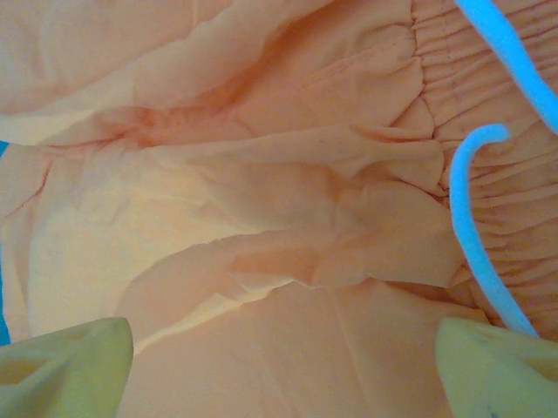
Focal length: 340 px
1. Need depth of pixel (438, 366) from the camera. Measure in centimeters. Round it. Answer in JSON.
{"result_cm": 9}
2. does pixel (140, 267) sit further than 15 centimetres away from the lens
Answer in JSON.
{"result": true}
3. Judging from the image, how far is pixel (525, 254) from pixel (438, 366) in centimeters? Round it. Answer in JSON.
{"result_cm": 4}
